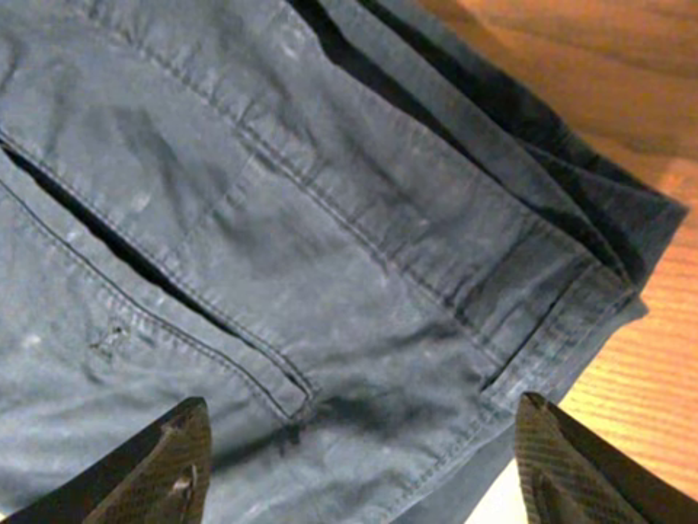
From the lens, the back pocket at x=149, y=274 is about 20.3 cm away.
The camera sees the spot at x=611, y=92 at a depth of 15.4 cm.
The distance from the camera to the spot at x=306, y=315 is 19.0 cm.
